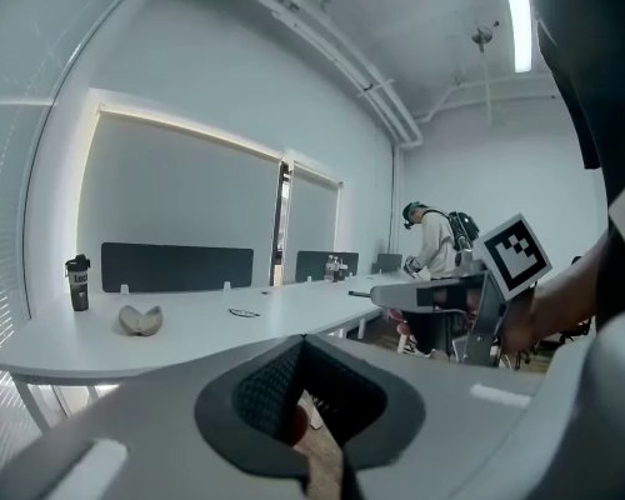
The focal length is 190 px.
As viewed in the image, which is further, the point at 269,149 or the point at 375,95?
the point at 375,95

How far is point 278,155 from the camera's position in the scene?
56.72 inches

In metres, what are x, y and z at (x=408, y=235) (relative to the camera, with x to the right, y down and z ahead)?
(1.552, -0.229, 2.884)

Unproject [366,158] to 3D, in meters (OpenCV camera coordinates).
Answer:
(0.713, -1.194, 2.267)

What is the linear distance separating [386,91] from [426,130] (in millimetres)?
1501

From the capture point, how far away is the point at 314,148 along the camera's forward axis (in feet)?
5.25

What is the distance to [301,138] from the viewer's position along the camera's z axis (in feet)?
4.87

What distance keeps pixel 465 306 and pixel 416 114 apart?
3.82 meters

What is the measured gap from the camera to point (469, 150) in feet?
7.52

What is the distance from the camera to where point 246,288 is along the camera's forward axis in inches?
44.55

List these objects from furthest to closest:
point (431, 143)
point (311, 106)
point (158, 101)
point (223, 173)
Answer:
point (431, 143)
point (311, 106)
point (223, 173)
point (158, 101)

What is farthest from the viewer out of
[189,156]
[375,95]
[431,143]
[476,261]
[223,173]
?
[431,143]

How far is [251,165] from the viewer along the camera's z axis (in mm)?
1292

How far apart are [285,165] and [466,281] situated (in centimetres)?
165.1

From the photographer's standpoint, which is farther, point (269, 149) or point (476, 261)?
point (269, 149)

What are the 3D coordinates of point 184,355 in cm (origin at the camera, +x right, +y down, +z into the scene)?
(-34.3, 28.8, 41.2)

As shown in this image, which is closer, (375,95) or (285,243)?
(285,243)

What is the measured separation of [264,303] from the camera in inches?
36.51

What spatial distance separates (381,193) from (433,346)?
8.860 ft

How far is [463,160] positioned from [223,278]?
3.56 meters

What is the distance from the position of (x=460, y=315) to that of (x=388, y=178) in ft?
9.81

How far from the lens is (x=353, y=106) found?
2.03m

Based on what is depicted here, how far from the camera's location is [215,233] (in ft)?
3.78
